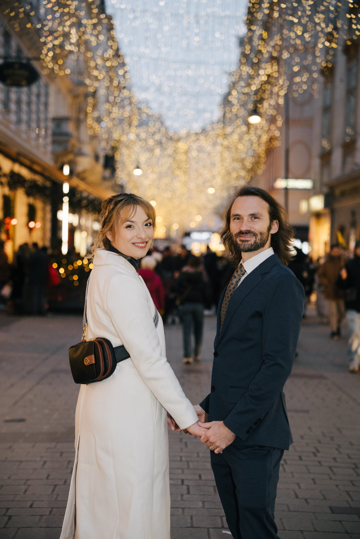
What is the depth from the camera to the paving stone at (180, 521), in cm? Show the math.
Opposite edges: (170, 520), (190, 520)
Physical size across the view: about 14.0 cm
Size in pixels = 190 - 170 = 20 px
Focal length: about 540 px
Distance from the camera = focal length * physical size / size in pixels = 540 * 14.0 / 20 = 378.0 cm
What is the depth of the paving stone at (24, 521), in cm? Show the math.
Opposite edges: (4, 519), (41, 519)
Physical size across the view: about 25.3 cm
Size in pixels = 41 - 4 = 37 px
Distance from the camera = focal length * physical size / size in pixels = 540 * 25.3 / 37 = 369.2 cm
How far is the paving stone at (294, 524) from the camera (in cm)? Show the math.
Opposite edges: (280, 523), (312, 523)
Physical size across the view: about 22.0 cm
Size in pixels = 312 - 280 = 32 px
Distance from the camera = focal length * physical size / size in pixels = 540 * 22.0 / 32 = 371.2 cm
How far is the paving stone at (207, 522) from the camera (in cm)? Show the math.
Opposite edges: (193, 521), (225, 521)
Physical size across the view: about 22.8 cm
Size in pixels = 225 - 193 = 32 px
Distance from the camera = focal length * physical size / size in pixels = 540 * 22.8 / 32 = 384.8 cm
